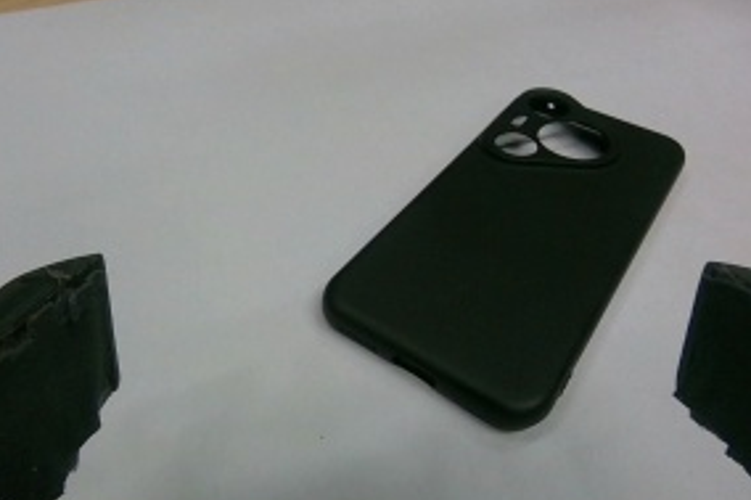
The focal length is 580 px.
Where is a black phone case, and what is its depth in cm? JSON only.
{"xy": [503, 281], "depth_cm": 18.8}
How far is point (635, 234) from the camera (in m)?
0.21
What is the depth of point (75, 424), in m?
0.08
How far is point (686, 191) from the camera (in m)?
0.24
